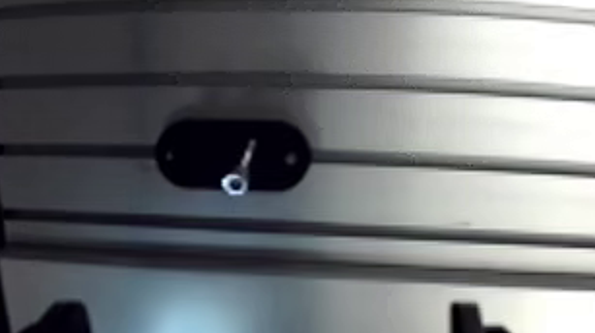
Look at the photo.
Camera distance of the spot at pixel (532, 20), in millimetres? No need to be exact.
441 mm
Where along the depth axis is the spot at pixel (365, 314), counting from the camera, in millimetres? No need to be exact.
503 mm
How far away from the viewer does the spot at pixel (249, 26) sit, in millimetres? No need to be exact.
474 mm
